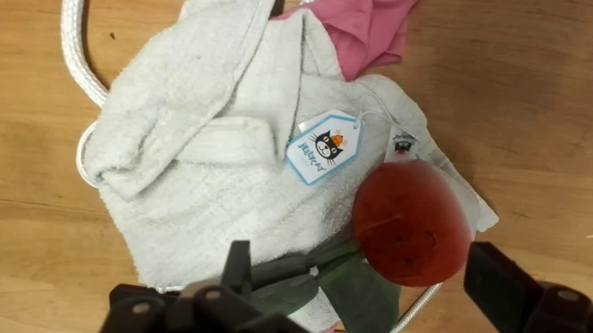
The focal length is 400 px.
If the photo were a map with north at the top, would the paper tag at [319, 151] be north of the red ball?
Yes
After a quarter turn to the right, which edge would the red ball be closer to, the bottom or top?
Bottom
Which object has less sideways clearance from the picture's left border, the red ball or the paper tag at [319, 151]?
The paper tag
